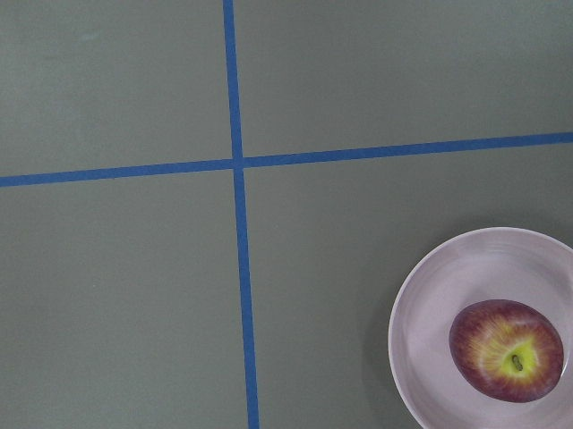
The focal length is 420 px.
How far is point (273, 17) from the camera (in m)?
0.415
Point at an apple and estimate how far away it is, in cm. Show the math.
Pixel: (506, 348)
Opposite edges: (506, 300), (506, 400)
Apparent size = 400 - 300 = 100 px
Real size ≈ 7.4 cm
Distance from the camera = focal length × real size / apparent size = 420 × 7.4 / 100 = 31.1 cm
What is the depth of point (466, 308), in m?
0.355
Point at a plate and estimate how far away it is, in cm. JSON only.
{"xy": [516, 264], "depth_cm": 37.6}
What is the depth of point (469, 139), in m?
0.395
